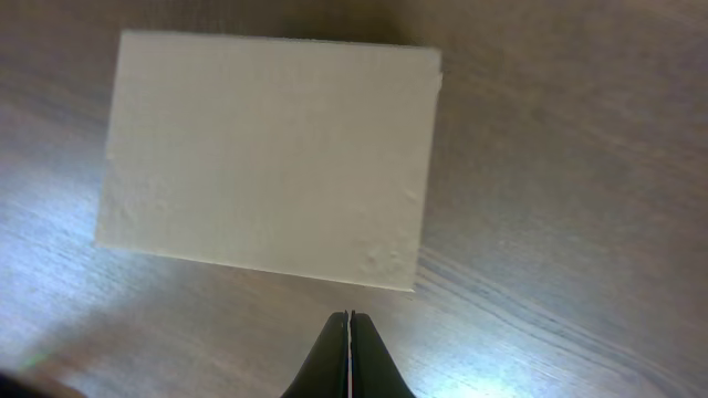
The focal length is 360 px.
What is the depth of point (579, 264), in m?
0.303
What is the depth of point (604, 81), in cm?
28.1
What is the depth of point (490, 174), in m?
0.302
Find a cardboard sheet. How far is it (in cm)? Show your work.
Location: (271, 133)
Opposite edges: (110, 129), (426, 170)
Apparent size = sqrt((426 - 110)**2 + (170 - 129)**2) = 319 px
Real size ~ 19.2 cm
Depth = focal length * real size / apparent size = 360 * 19.2 / 319 = 21.7 cm
